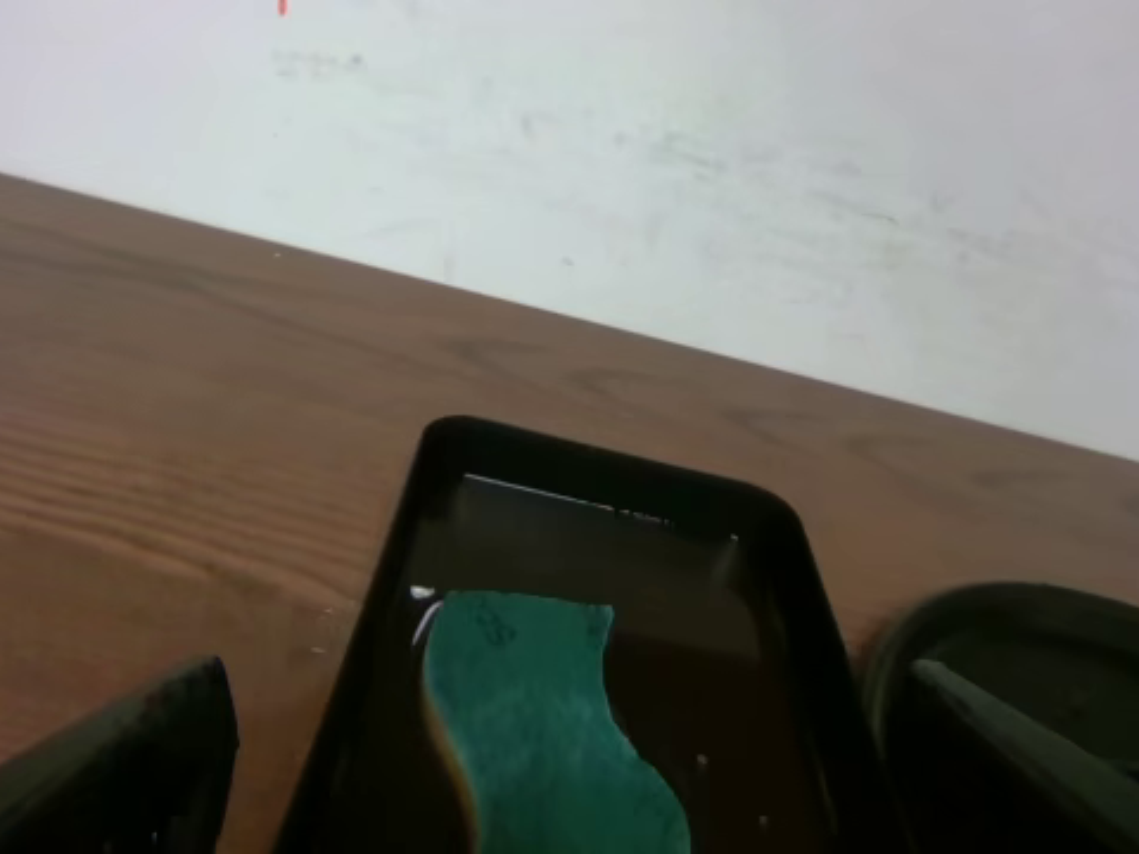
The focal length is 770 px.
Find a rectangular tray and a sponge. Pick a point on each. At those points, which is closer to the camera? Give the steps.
Rectangular tray: pixel (539, 513), depth ≈ 38.1 cm
Sponge: pixel (561, 791), depth ≈ 23.8 cm
Comparison: 23.8 < 38.1
Closer: sponge
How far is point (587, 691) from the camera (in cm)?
27.1
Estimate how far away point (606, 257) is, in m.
0.581
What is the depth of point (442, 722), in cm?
25.2
